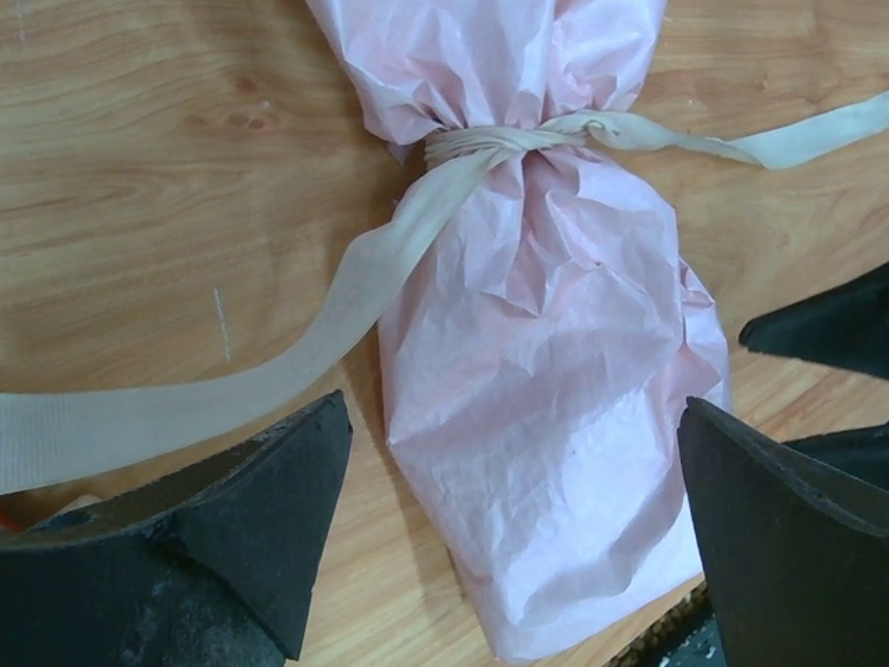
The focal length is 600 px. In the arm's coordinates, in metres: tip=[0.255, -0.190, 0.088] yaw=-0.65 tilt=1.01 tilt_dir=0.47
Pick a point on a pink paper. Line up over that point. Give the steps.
Pink paper: pixel (550, 327)
Spot straight below the gripper: (420, 388)
Offset right in the picture ≈ 0.035 m
Offset up in the picture ≈ 0.020 m
Picture right, in the arm's axes = (cos(yaw), sin(yaw)) = (cos(-0.65), sin(-0.65)) = (0.796, -0.605)
Picture up, in the arm's axes = (-sin(yaw), cos(yaw)) = (0.605, 0.796)
Move = offset right × picture right + offset up × picture up = 0.035 × (0.796, -0.605) + 0.020 × (0.605, 0.796) = (0.040, -0.005) m
Goal = tip + move = (0.255, -0.190) + (0.040, -0.005) = (0.295, -0.195) m
Distance to move = √(0.040² + (-0.005)²) = 0.040 m
Already lined up (within 0.02 m)? 0.040 ≥ 0.02, so no
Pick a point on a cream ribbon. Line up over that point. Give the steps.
Cream ribbon: pixel (7, 443)
Spot straight below the gripper: (420, 388)
Offset right in the picture ≈ -0.103 m
Offset up in the picture ≈ -0.010 m
Picture right, in the arm's axes = (cos(yaw), sin(yaw)) = (cos(-0.65), sin(-0.65)) = (0.796, -0.605)
Picture up, in the arm's axes = (-sin(yaw), cos(yaw)) = (0.605, 0.796)
Move = offset right × picture right + offset up × picture up = -0.103 × (0.796, -0.605) + (-0.010) × (0.605, 0.796) = (-0.088, 0.054) m
Goal = tip + move = (0.255, -0.190) + (-0.088, 0.054) = (0.167, -0.136) m
Distance to move = √((-0.088)² + 0.054²) = 0.103 m
Already lined up (within 0.02 m)? 0.103 ≥ 0.02, so no
